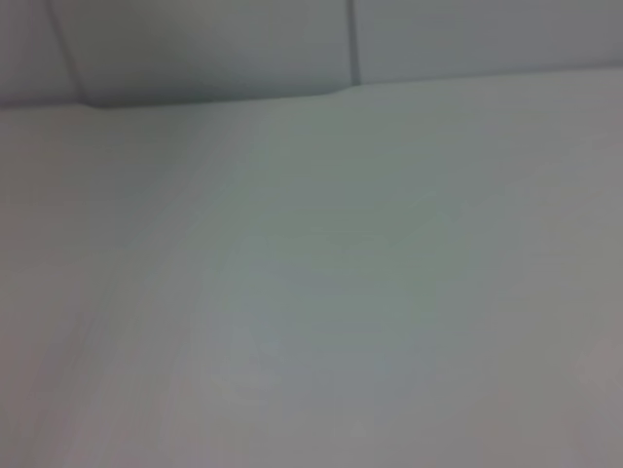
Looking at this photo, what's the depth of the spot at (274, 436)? The camera is separated from the spot at (274, 436) by 37.9 centimetres.
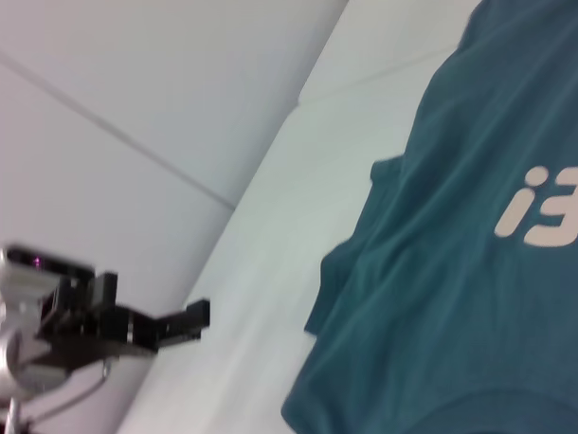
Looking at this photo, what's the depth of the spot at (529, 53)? The camera is separated from the spot at (529, 53) by 44.6 centimetres.
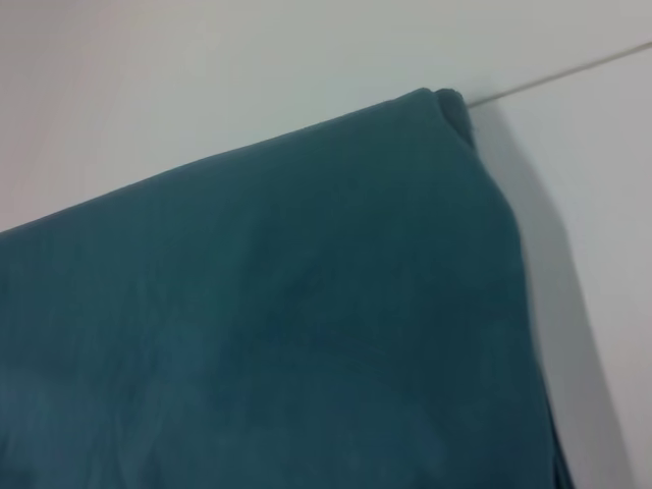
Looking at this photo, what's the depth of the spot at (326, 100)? The camera is separated from the spot at (326, 100) by 34.1 centimetres.
